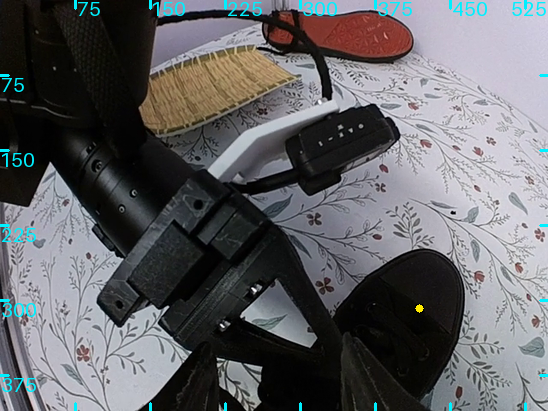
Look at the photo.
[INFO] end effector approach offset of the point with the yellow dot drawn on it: 5.4cm
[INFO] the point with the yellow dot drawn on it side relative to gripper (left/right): right
